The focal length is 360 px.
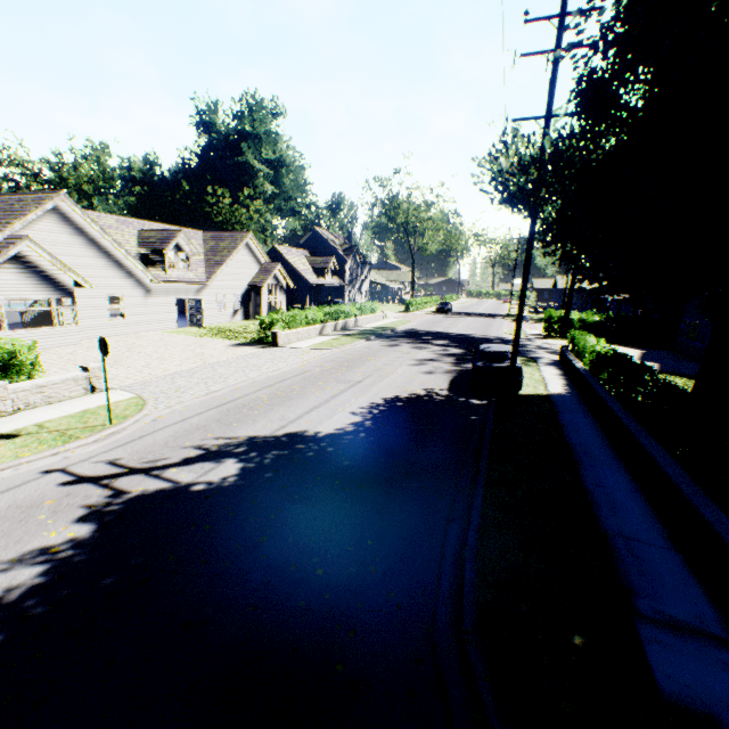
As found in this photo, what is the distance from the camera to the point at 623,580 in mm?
5238

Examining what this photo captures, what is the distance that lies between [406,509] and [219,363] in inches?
510

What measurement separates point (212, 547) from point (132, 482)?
2.82 metres

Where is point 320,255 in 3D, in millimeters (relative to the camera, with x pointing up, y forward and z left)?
(16144, 54094, 6508)

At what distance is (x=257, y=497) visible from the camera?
6930mm

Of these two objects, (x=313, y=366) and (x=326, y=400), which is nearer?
(x=326, y=400)

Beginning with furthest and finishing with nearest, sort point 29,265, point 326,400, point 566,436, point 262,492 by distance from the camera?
point 29,265 → point 326,400 → point 566,436 → point 262,492

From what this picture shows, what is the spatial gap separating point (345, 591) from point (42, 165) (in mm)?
76765

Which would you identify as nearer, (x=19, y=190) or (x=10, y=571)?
(x=10, y=571)

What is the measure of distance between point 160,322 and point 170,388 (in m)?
15.2

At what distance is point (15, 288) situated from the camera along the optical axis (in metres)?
16.9

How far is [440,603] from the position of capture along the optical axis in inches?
190

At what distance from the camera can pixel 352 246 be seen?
5441 centimetres

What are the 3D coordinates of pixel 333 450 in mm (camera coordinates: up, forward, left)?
(-2116, 8969, 771)

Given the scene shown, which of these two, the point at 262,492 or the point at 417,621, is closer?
the point at 417,621

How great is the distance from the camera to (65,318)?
65.5ft

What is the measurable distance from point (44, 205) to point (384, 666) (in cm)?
2414

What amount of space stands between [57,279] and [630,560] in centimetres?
2454

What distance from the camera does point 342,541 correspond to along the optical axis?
5.88 metres

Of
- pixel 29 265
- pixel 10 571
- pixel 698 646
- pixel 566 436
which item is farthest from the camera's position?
pixel 29 265

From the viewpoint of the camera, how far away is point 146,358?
17453 mm

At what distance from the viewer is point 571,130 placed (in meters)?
9.70

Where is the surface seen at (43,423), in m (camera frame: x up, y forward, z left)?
(-1.53, 9.48, 8.34)
